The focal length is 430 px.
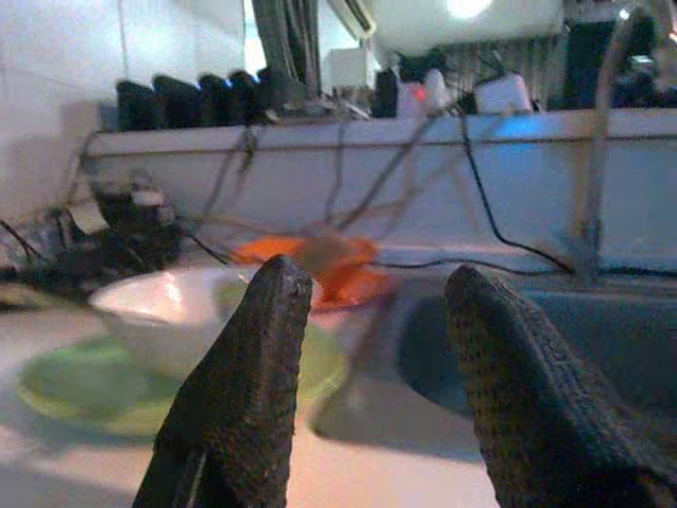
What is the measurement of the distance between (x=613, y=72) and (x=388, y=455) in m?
0.517

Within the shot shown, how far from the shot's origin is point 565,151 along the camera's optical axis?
577 millimetres

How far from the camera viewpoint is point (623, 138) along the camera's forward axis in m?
0.543

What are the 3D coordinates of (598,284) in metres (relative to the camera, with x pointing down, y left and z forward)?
(0.037, -0.341, 0.567)

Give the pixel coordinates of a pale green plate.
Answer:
(73, 385)

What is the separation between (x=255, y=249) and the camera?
0.554 meters

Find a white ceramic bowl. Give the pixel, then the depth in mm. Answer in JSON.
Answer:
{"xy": [175, 306], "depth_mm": 332}

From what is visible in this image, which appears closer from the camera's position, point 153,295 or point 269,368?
point 269,368

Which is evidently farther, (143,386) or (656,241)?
(656,241)

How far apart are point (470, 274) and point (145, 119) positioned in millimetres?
858

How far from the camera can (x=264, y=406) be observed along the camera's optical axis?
0.203ft

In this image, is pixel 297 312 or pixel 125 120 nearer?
pixel 297 312

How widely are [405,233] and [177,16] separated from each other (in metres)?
0.816

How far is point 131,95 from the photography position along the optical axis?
795 mm

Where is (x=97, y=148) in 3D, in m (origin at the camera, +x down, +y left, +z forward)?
(-0.202, 0.459, 0.793)

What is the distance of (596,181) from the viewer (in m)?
0.546

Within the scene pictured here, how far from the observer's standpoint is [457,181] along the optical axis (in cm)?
63.3

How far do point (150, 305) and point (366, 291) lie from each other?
0.265 metres

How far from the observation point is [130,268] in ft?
1.993
